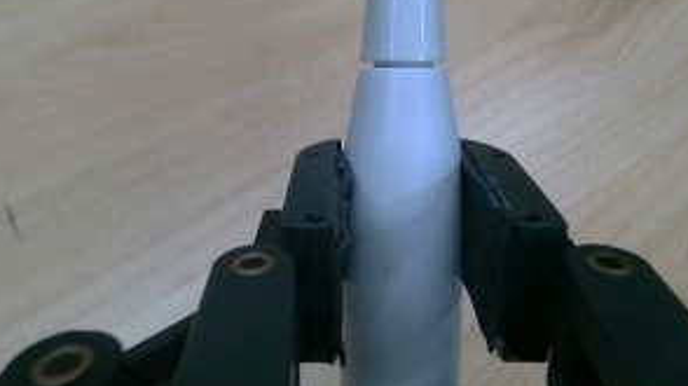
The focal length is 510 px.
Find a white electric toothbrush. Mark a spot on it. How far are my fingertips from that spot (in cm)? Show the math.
Where the fingertips would meet: at (390, 188), depth ≈ 11.4 cm
White electric toothbrush: at (403, 139), depth ≈ 9.2 cm
Forward = object depth − fingertip depth = 9.2 − 11.4 = -2.2 cm
Right of the fingertips ≈ 0.1 cm
Down from the fingertips ≈ -1.0 cm
Total distance = √(forward² + right² + down²) = √((-2.2)² + 0.1² + (-1.0)²) = 2.4 cm
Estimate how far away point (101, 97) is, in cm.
24.0
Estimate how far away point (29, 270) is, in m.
0.21
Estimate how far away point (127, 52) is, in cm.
25.1
